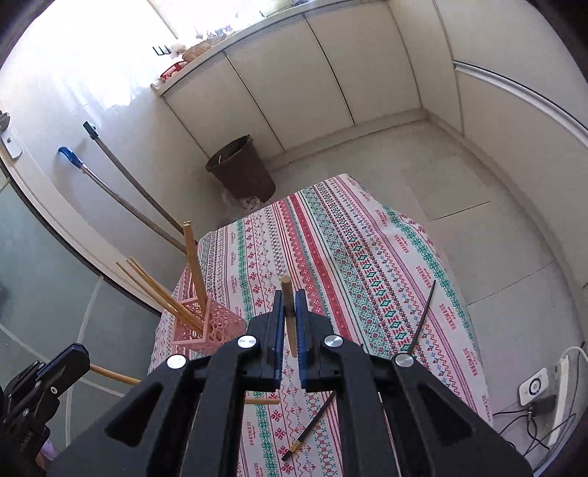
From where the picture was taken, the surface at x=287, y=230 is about 0.47m away.
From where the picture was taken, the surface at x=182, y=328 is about 0.31m away.
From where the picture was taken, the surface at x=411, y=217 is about 0.67m away.
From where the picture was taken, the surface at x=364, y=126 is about 1.04m away.
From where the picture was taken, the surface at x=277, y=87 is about 0.89m away.
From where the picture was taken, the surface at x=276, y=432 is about 0.23m away.
